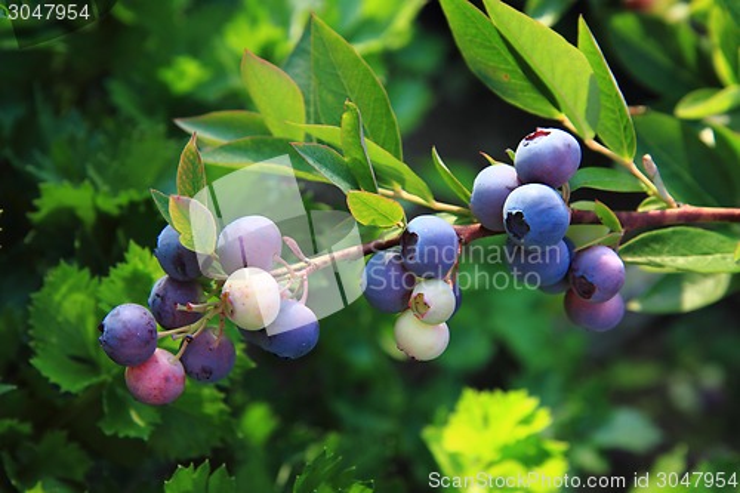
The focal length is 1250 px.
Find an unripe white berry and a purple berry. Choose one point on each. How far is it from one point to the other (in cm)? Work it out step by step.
Unripe white berry: at (252, 298), depth ≈ 24.6 cm
Purple berry: at (249, 243), depth ≈ 25.4 cm
Difference across the image ≈ 1.1 cm
Depth difference = 25.4 − 24.6 = 0.8 cm
Straight-line distance = √(difference across the image² + depth difference²) = √(1.1² + 0.8²) = 1.4 cm
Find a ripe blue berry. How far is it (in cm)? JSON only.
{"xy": [492, 194], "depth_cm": 26.7}
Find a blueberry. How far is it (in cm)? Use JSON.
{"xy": [548, 157], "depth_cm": 26.2}
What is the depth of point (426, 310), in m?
0.263
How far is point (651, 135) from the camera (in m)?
0.342
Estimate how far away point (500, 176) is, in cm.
26.9
